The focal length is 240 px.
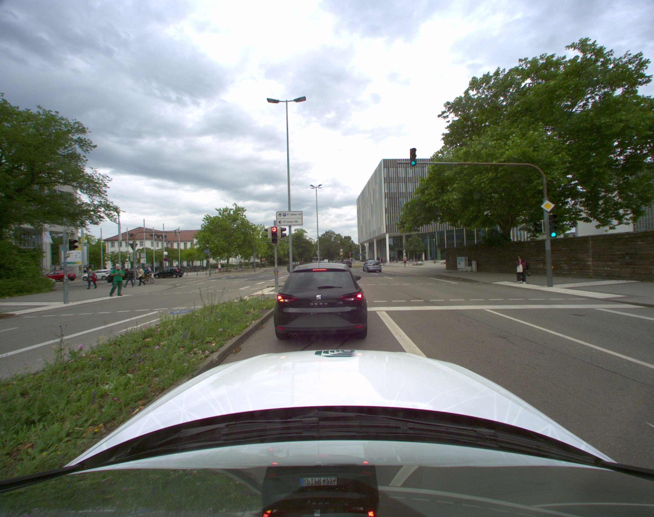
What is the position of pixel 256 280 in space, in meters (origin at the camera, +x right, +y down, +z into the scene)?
(-6.87, 2.12, 22.45)

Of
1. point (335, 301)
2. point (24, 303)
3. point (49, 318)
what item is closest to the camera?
point (335, 301)

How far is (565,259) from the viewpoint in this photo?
47.0 ft

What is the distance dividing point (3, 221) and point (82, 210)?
487cm

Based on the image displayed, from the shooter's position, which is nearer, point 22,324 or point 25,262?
point 22,324

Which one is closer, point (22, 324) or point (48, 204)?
point (22, 324)

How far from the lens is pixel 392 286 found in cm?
1321

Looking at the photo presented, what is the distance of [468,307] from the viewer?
7238 mm

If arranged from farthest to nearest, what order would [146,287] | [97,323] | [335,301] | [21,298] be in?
1. [146,287]
2. [21,298]
3. [97,323]
4. [335,301]

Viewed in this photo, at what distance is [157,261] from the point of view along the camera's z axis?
70.1 meters

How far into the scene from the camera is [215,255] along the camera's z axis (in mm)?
45792

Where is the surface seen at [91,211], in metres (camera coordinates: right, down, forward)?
(-23.57, -4.41, 24.02)

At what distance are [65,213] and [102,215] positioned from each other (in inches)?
95.9

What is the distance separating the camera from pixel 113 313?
28.0 ft

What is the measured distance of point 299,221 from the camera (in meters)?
16.2

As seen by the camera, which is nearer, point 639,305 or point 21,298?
point 639,305

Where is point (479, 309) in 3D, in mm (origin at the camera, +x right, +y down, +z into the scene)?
(4246, 1471, 7011)

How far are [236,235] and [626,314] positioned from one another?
43.8 metres

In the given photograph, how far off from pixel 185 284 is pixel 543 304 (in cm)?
2547

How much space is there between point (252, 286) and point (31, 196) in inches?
912

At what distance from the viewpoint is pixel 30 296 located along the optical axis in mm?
14863

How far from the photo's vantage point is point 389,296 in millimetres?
9678

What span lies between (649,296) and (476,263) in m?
13.6
